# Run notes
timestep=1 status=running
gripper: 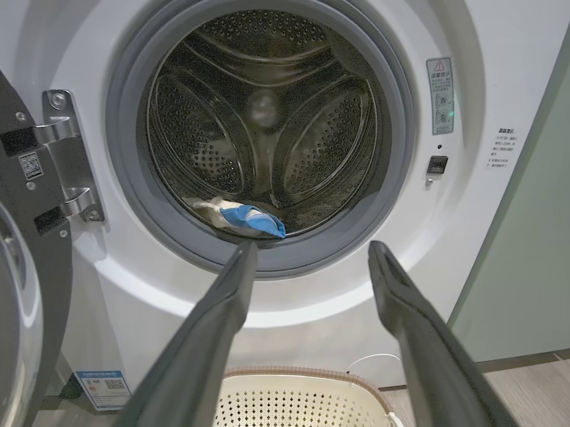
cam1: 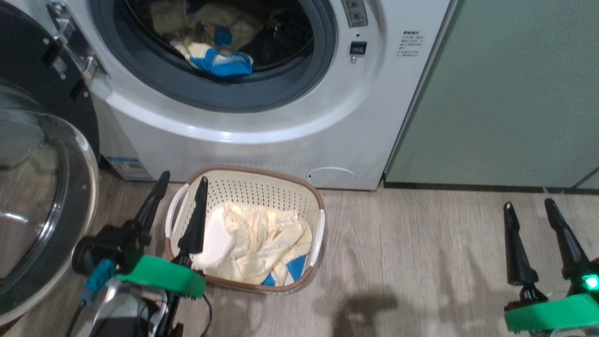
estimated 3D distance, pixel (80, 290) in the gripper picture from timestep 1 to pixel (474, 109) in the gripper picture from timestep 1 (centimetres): 49.9
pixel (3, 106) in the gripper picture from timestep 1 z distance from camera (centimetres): 21.8
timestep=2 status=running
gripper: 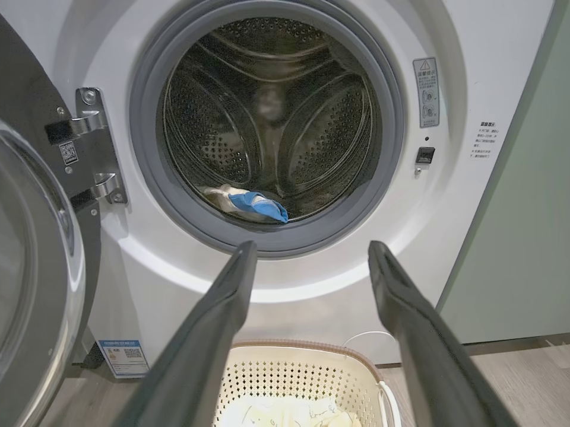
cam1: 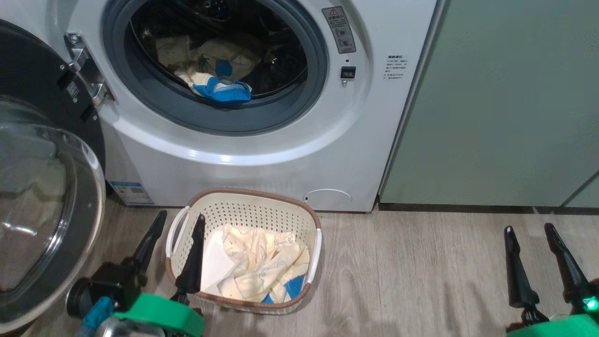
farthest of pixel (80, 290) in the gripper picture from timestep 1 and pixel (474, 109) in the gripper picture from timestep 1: pixel (80, 290) in the gripper picture from timestep 1
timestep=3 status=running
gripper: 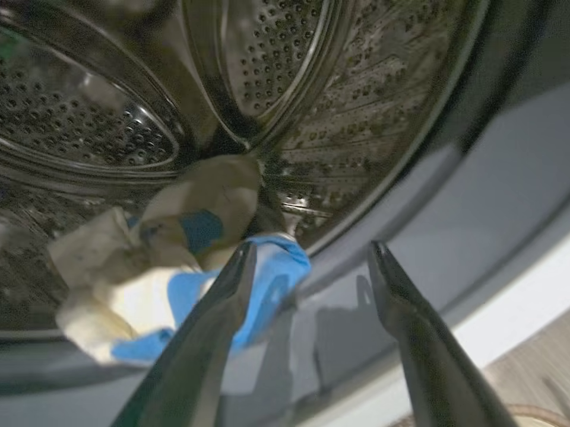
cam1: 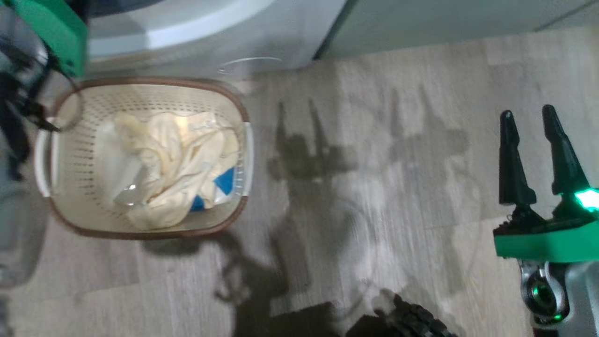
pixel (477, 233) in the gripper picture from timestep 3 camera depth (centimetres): 12.7
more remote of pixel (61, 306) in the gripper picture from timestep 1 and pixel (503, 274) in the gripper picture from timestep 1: pixel (503, 274) in the gripper picture from timestep 1
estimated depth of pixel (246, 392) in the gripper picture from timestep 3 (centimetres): 16.4
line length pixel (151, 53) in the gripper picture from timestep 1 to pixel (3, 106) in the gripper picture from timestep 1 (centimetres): 11.6
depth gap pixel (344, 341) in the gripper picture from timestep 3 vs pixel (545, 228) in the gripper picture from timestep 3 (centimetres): 5.5
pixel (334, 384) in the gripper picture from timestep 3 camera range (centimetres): 15.7
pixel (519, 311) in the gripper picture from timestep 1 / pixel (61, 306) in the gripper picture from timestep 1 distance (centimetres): 64.8
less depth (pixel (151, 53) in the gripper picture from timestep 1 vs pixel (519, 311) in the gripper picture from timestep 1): pixel (151, 53) in the gripper picture from timestep 1
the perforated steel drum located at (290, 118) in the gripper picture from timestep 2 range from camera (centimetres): 40.2
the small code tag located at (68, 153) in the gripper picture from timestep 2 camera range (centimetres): 29.1
